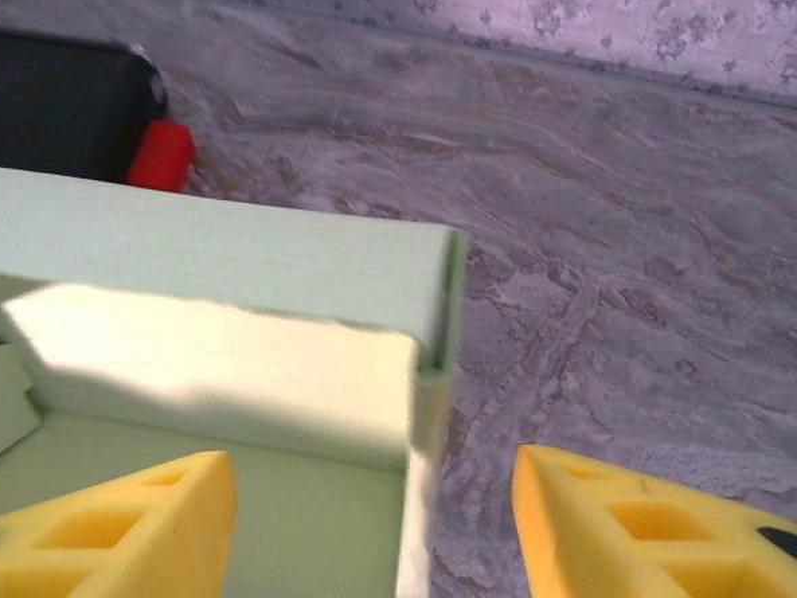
[request] If the robot turned its wrist camera as little as possible so that the small red block at column 165, row 153 ended up dead centre, would it turn right or left?
[reply] left
[request] A hand reaching in from which edge of the photo is more likely to knock the black case at column 27, row 101, right or left?
[reply] left
